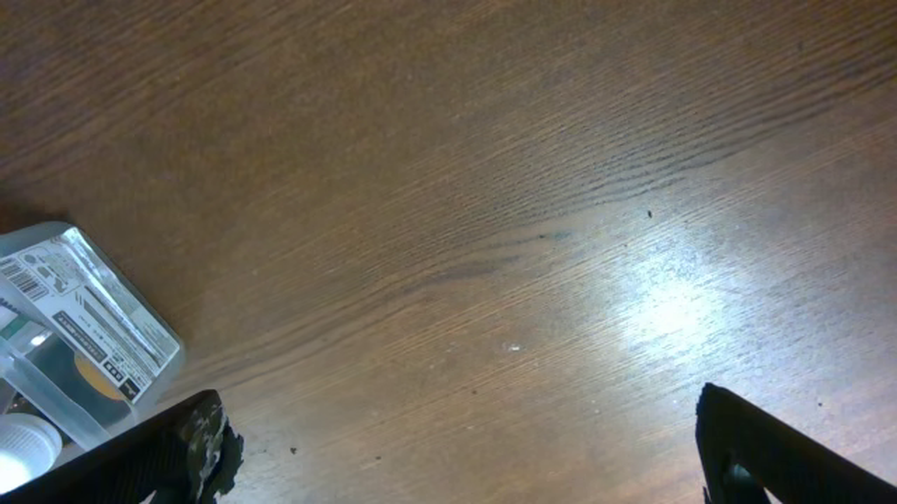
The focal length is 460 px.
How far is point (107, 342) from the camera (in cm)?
23.4
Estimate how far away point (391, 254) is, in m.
0.283
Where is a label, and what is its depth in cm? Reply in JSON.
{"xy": [58, 272], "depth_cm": 22.8}
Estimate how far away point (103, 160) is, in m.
0.252
